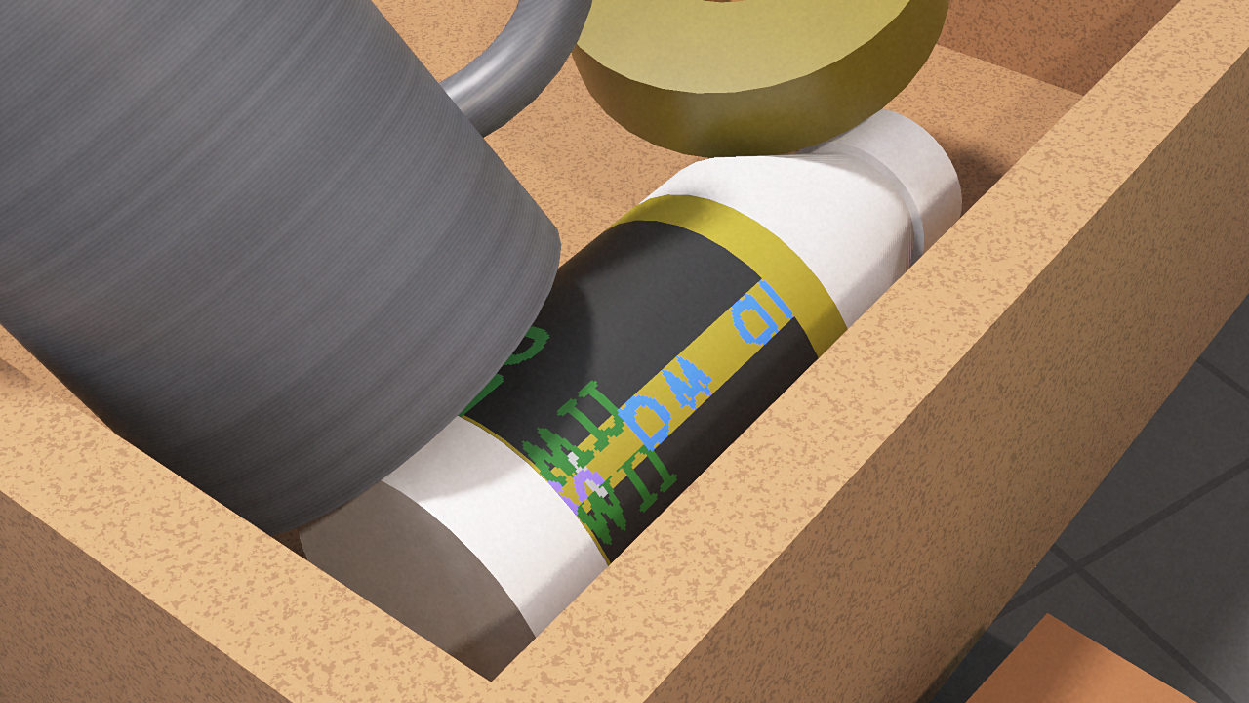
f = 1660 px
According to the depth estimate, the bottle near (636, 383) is 9.2 inches from the camera.
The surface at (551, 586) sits 8.6 inches from the camera.
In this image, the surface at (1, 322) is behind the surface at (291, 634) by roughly 1.5 inches.
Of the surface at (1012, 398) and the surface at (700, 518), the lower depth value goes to the surface at (700, 518).
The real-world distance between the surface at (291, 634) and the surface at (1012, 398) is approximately 4.1 inches.
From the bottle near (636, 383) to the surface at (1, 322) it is 3.3 inches.
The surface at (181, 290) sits 7.8 inches from the camera.
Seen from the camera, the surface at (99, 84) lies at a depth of 7.4 inches.
